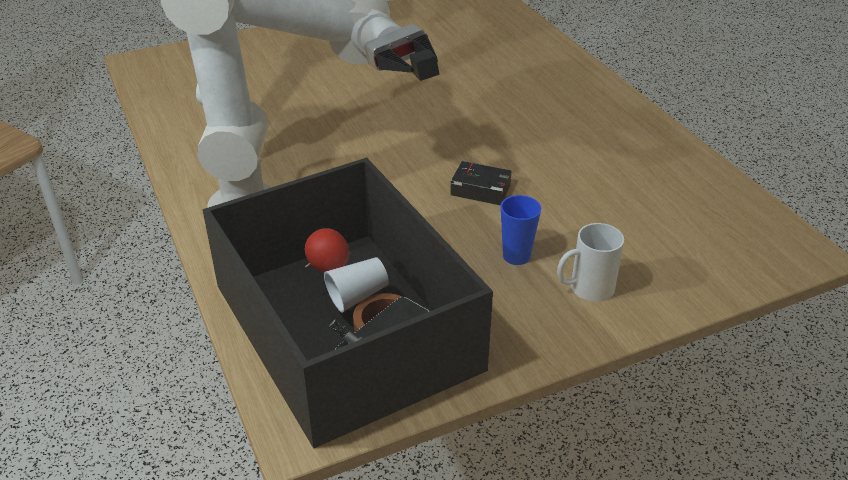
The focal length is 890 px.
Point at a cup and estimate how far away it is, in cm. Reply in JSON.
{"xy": [355, 282], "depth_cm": 141.6}
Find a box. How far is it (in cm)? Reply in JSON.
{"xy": [480, 183], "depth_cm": 172.1}
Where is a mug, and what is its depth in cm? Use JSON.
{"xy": [593, 263], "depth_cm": 146.5}
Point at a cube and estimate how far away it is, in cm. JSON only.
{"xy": [424, 64], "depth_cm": 146.2}
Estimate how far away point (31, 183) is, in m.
2.88
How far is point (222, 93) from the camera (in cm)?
148.6
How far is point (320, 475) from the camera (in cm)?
126.0
